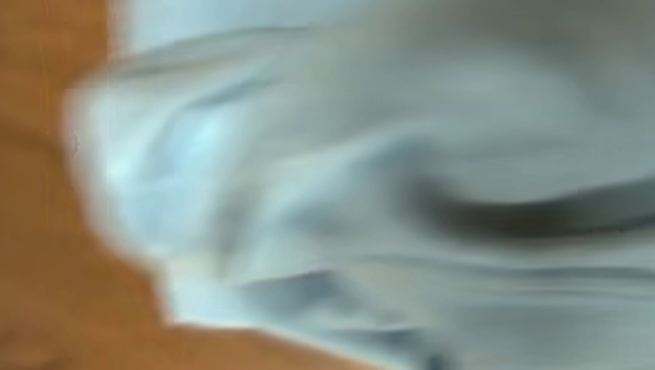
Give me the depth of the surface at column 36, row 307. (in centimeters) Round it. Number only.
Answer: 30
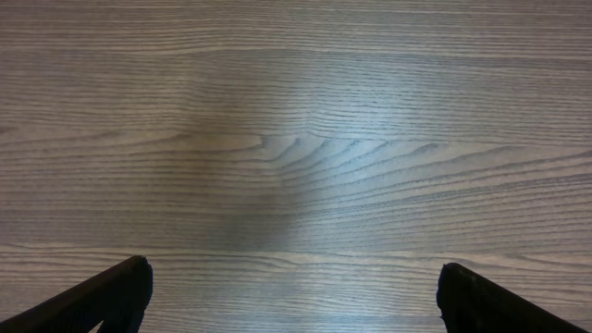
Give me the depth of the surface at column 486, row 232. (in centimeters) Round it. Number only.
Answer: 33
